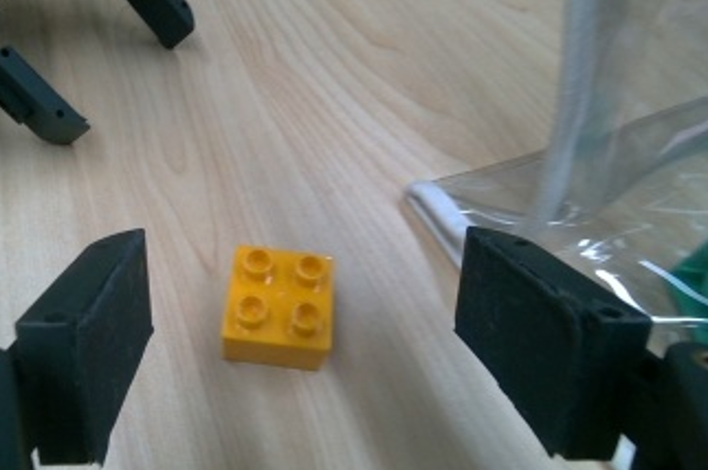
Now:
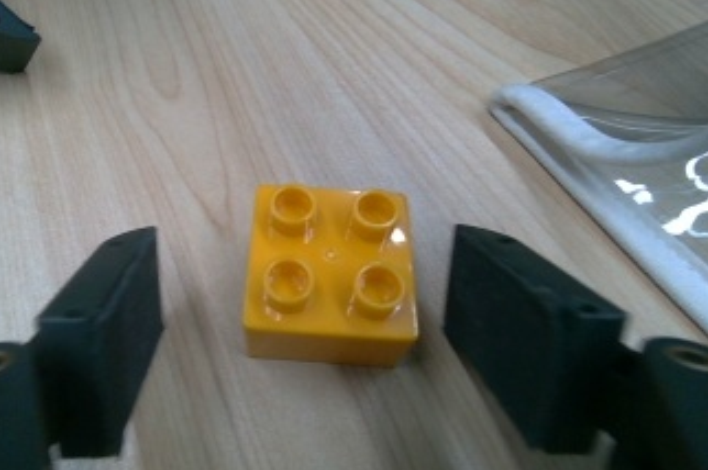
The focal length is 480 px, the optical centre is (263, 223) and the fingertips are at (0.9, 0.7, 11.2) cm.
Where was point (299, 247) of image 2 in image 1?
[261, 288]
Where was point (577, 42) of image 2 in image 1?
[474, 150]
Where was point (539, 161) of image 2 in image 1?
[435, 237]
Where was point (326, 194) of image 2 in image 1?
[280, 255]
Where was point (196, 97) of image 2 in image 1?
[197, 173]
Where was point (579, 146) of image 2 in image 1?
[455, 230]
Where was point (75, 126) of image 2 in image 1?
[109, 189]
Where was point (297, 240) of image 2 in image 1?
[260, 283]
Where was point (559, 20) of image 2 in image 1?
[464, 132]
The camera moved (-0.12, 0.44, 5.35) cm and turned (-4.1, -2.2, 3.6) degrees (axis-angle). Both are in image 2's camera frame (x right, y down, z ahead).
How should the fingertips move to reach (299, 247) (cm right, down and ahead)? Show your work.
Match in image 1: (261, 288)
Lens distortion: small
With the camera's turn undone = (261, 288) rotated by (4.1, 2.2, -3.6) degrees = (282, 253)
Shift in x = 282 − 299 = -17 px
Pixels from centre = 282 − 263 = 19 px
Depth = (focal length × move right − pixels from centre × move ahead) ÷ shift = (480 × (-0.12) − 19 × 5.35) ÷ (-17) = (-57.6 − 101.65) ÷ (-17) = -159.25 ÷ (-17) = 9.4 cm
Right of the camera = (x − centre x) × depth ÷ focal length = (299 − 263) × 9.4 ÷ 480 = 0.7 cm
Down from the camera = (y − centre y) × depth ÷ focal length = (247 − 223) × 9.4 ÷ 480 = 0.5 cm
Offset = (right, down, depth) − fingertips = (0.7, 0.5, 9.4) − (0.9, 0.7, 11.2) = (-0.2, -0.2, -1.8) cm
If I closed now, would that point be between the fingertips? yes
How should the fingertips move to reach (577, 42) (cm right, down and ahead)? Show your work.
Match in image 1: (474, 150)
Lens distortion: small
With the camera's turn undone = (474, 150) rotated by (4.1, 2.2, -3.6) degrees = (493, 99)
Shift in x = 493 − 577 = -84 px
Pixels from centre = 493 − 263 = 230 px
Depth = (focal length × move right − pixels from centre × move ahead) ÷ shift = (480 × (-0.12) − 230 × 5.35) ÷ (-84) = (-57.6 − 1230.5) ÷ (-84) = -1288.1 ÷ (-84) = 15.3 cm
Right of the camera ≈ 10.1 cm
Down from the camera ≈ -5.9 cm
Offset = (right, down, depth) − fingertips = (10.1, -5.9, 15.3) − (0.9, 0.7, 11.2) = (9.2, -6.6, 4.1) cm
If I closed now, would that point be between the fingertips? no
